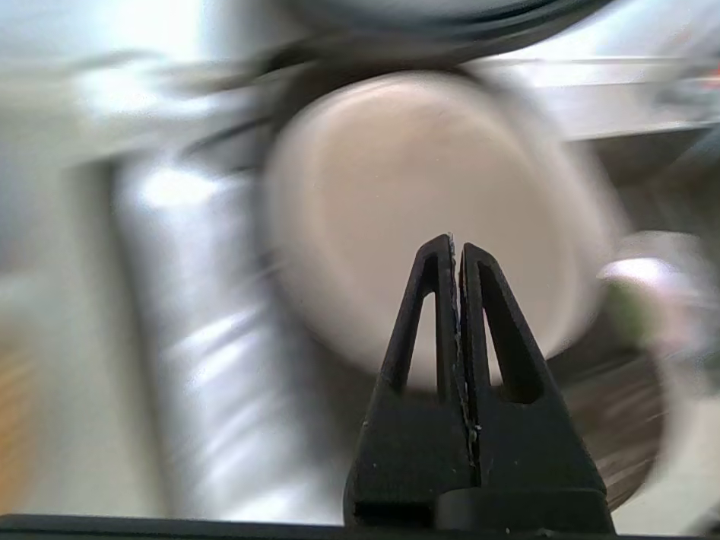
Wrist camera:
What is the distance between point <510, 323> and point <16, 86>, measured point to point? Report lengths in inches. Digits only.
Answer:
16.4
What is the distance between point <537, 287> and point <65, 192>, measured point to point? Report lengths in inches. Digits only.
Answer:
14.7
What is the distance between point <204, 135> and point <49, 140>, measured point to point? Report lengths in inches. Digits only.
Answer:
4.6
What depth would a depth sensor at the camera report for point <204, 135>? Report lengths in inches. Digits only.
Answer:
17.3
At what distance from the camera does point <16, 86> appear? Report lengths in inches. Digits only.
Answer:
14.8
Along the camera's viewing axis, how much farther is point <49, 140> than point <79, 28>? Report lengths in inches. Digits only.
Answer:
2.2
Which has the lower depth value, point <510, 323> or point <537, 287>?
Answer:
point <510, 323>
